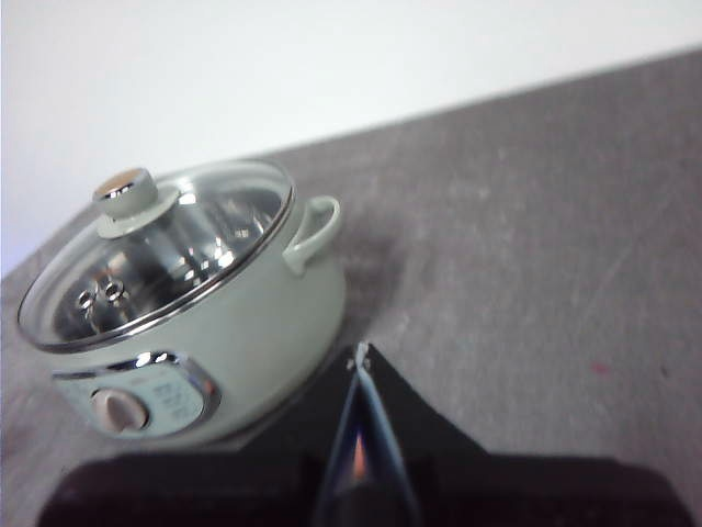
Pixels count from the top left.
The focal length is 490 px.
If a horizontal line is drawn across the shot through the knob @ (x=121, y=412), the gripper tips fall above it.
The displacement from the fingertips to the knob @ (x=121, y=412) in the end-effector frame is 15.9 cm left, 14.1 cm down and 15.8 cm forward.
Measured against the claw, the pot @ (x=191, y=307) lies left.
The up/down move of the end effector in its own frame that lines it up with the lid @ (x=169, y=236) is 4.9 cm down.
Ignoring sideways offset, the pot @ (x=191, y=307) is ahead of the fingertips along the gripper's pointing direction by 17.1 cm.
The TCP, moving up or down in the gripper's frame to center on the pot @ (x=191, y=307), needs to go 7.0 cm down.
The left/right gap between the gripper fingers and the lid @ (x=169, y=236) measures 14.8 cm left.
